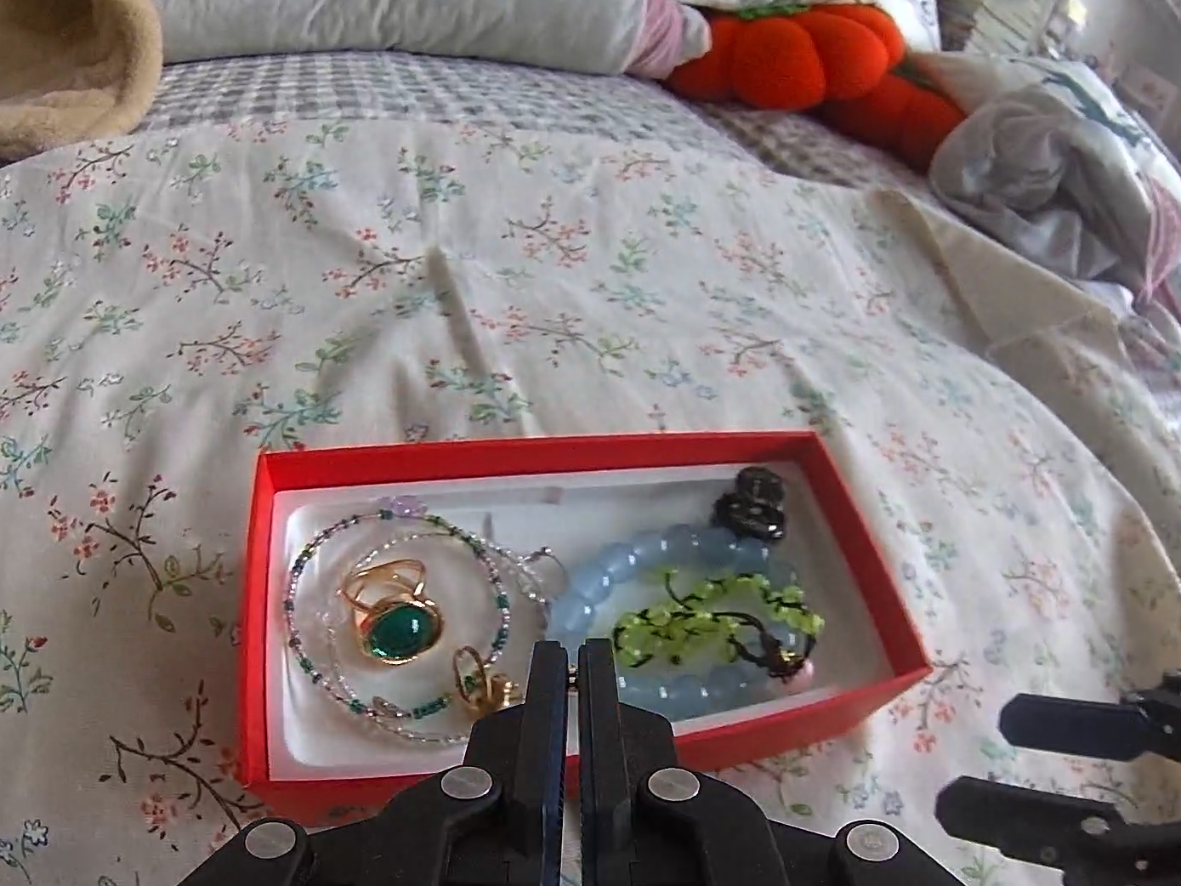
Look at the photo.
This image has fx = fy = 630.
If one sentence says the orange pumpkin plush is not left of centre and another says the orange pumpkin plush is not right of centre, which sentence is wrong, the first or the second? the second
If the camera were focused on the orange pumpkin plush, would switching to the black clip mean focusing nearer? yes
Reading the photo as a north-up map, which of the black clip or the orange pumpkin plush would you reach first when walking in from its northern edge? the orange pumpkin plush
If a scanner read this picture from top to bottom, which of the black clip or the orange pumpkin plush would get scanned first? the orange pumpkin plush
